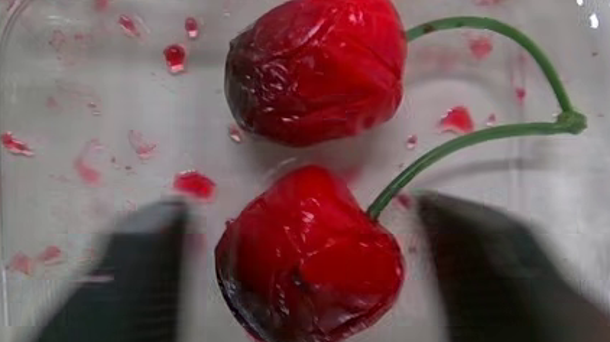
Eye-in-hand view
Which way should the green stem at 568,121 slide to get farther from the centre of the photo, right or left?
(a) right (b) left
a
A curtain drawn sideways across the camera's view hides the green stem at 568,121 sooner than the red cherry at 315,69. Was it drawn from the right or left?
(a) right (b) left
a
